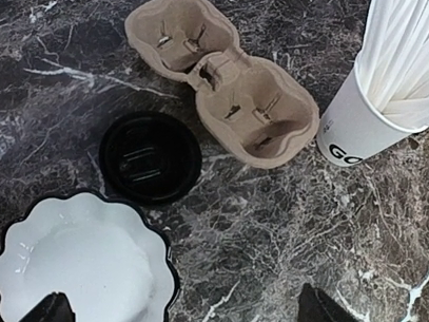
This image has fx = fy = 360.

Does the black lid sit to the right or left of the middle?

Left.

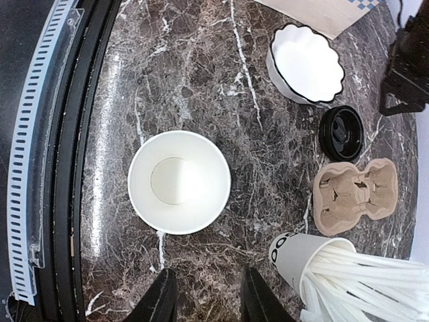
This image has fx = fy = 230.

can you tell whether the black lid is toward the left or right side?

Right.

